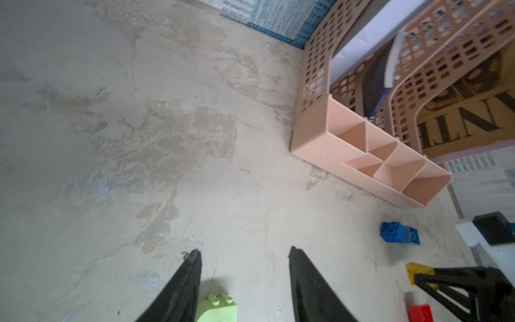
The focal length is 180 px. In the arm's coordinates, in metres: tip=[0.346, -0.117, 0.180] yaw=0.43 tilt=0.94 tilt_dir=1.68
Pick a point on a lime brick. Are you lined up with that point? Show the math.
Lime brick: at (219, 308)
Spot straight below the gripper: (198, 247)
Gap right in the image ≈ 0.024 m
Gap up in the image ≈ -0.056 m
Image right, in the arm's axes = (cos(yaw), sin(yaw)) = (cos(0.43), sin(0.43)) = (0.909, 0.417)
Image up, in the arm's axes = (-sin(yaw), cos(yaw)) = (-0.417, 0.909)
Move = gap right * image right + gap up * image up = 0.024 * (0.909, 0.417) + (-0.056) * (-0.417, 0.909) = (0.045, -0.041) m
Goal = tip + move = (0.346, -0.117) + (0.045, -0.041) = (0.391, -0.158) m
Distance to move = sqrt(0.045^2 + (-0.041)^2) = 0.061 m
Lined up (within 0.02 m)? 0.061 >= 0.02, so no
